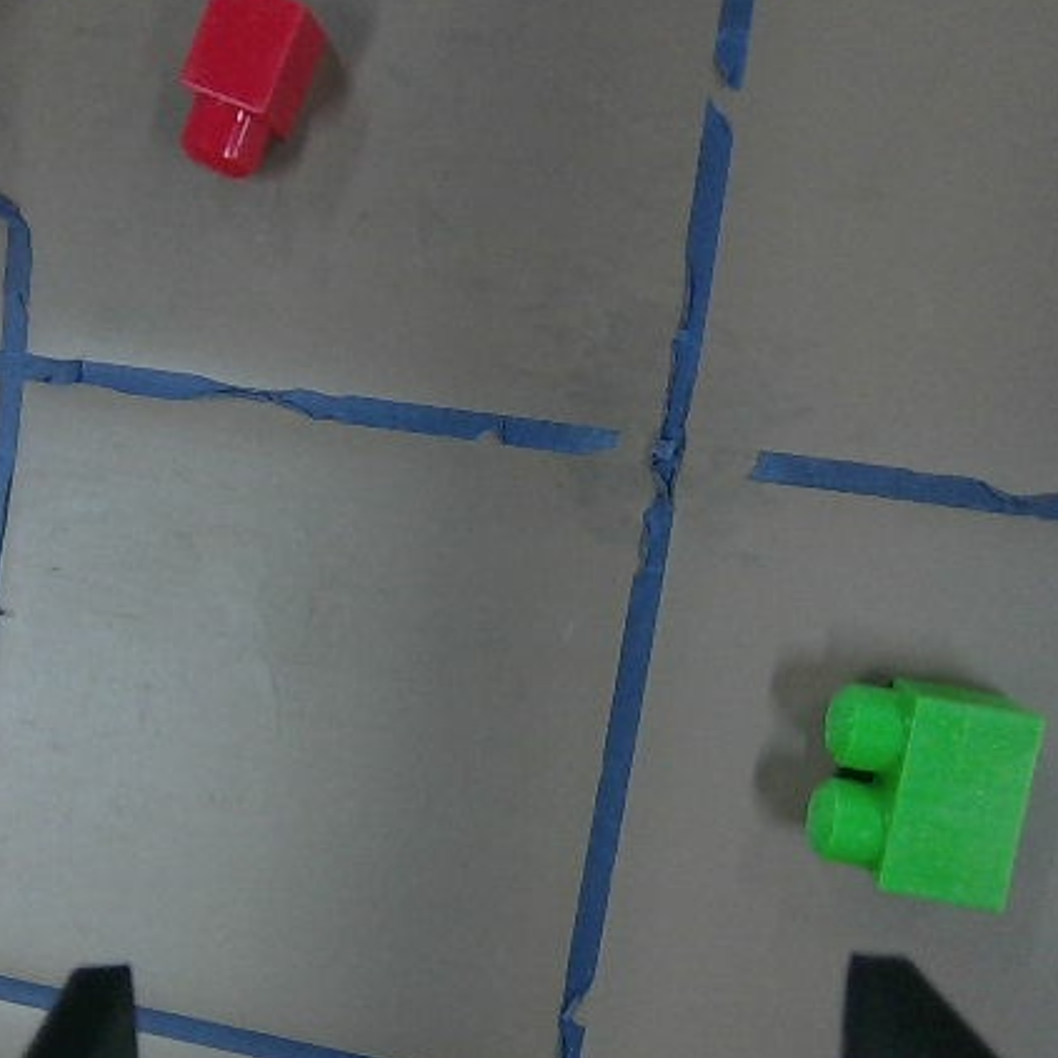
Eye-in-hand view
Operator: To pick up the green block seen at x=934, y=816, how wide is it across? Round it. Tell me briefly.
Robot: About 5cm, judging by the image.
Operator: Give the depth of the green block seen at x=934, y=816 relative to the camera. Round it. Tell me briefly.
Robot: I'd estimate 35cm.
